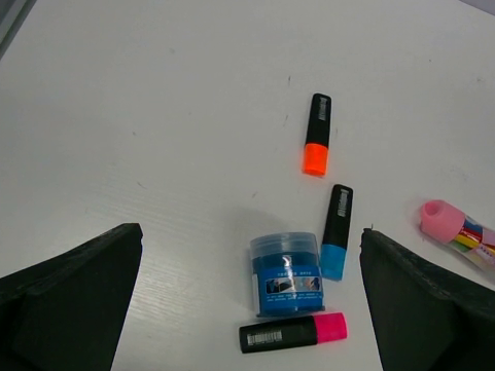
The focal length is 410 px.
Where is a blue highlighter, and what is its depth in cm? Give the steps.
Pixel: (337, 231)
Opposite edges: (329, 279), (343, 185)
Span in the image = sqrt((343 - 329)^2 + (279 - 185)^2) = 95 px
True span ≈ 10.4 cm
Depth = focal length * true span / span in the image = 410 * 10.4 / 95 = 44.9 cm
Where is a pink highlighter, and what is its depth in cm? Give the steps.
Pixel: (294, 331)
Opposite edges: (240, 341), (346, 324)
Span in the image = sqrt((346 - 240)^2 + (341 - 324)^2) = 107 px
True span ≈ 10.5 cm
Depth = focal length * true span / span in the image = 410 * 10.5 / 107 = 40.2 cm
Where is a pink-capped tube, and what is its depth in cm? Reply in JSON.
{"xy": [475, 240], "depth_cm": 44.0}
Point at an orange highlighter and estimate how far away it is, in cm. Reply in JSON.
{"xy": [316, 135], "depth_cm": 45.9}
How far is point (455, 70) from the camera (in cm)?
57.5
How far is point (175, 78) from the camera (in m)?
0.452
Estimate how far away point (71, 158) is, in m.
0.393
